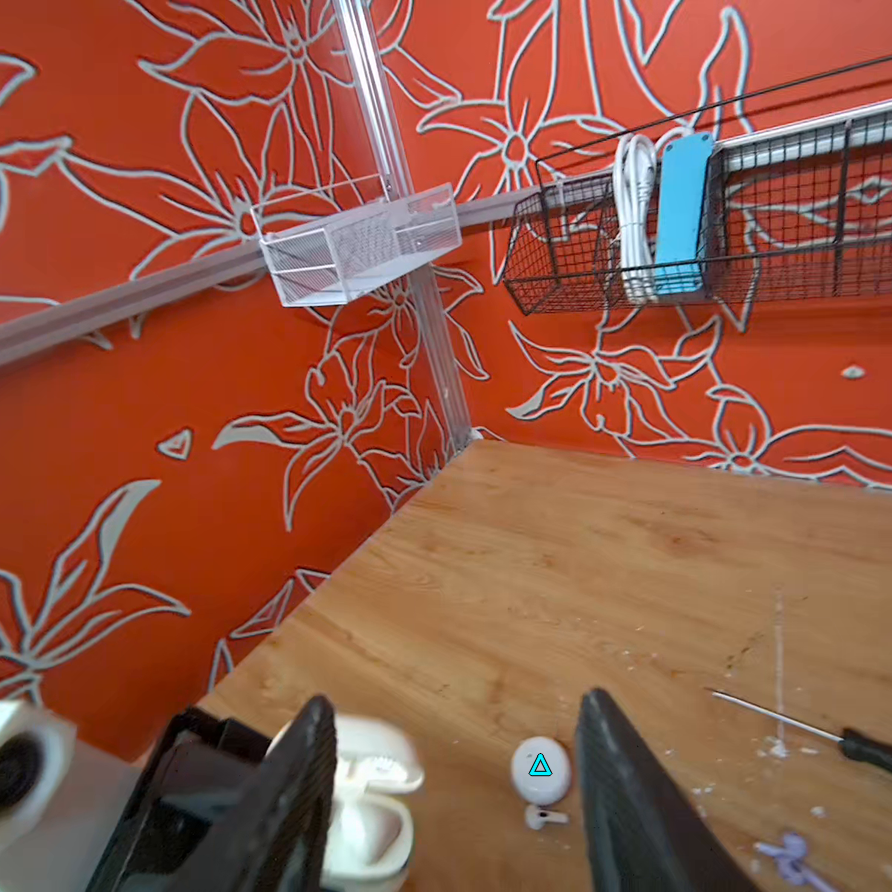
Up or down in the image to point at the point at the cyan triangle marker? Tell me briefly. Down, in its own frame.
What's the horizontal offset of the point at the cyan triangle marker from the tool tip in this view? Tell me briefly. It's 73 mm to the right.
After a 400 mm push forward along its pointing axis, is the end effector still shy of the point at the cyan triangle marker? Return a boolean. False
